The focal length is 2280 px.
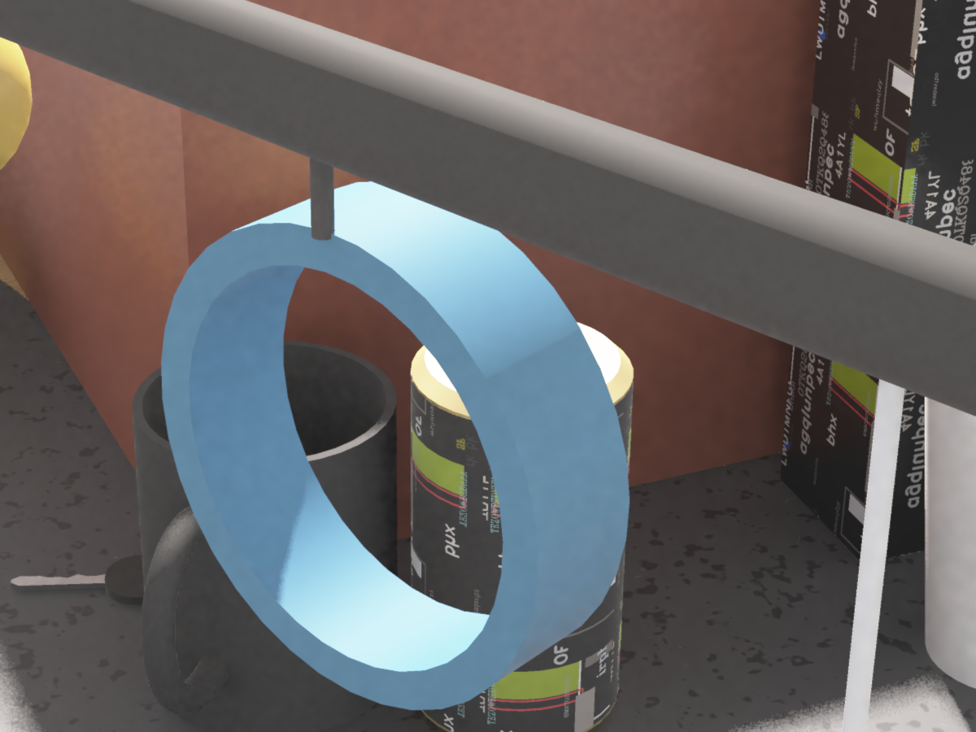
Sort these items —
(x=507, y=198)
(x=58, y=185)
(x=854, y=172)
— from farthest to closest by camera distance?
(x=58, y=185), (x=854, y=172), (x=507, y=198)

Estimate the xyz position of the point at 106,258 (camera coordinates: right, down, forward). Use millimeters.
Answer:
(-139, -39, 832)

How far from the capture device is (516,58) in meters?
0.75

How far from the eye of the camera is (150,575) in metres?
0.65

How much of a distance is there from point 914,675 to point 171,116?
300 mm

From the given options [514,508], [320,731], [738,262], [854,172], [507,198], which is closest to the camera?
[738,262]

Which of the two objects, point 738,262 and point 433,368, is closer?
point 738,262

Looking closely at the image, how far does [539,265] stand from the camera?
2.579 ft

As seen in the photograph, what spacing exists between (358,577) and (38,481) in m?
0.44

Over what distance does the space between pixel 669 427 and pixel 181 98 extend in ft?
1.59

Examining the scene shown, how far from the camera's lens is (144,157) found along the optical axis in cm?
75.5

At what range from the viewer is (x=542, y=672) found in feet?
2.26

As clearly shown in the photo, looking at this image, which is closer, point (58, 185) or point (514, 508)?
point (514, 508)

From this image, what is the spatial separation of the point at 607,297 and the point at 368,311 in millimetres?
91

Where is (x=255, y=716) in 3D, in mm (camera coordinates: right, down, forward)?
(-72, 108, 705)

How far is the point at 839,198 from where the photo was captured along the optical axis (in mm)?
775

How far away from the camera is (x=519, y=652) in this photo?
1.253 ft

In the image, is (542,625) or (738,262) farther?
(542,625)

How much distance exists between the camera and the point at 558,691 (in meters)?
0.69

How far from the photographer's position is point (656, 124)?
781 mm

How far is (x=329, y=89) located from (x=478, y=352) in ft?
0.16

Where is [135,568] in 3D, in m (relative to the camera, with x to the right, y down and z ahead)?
(-0.122, 0.070, 0.788)

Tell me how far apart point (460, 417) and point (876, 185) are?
0.18 meters
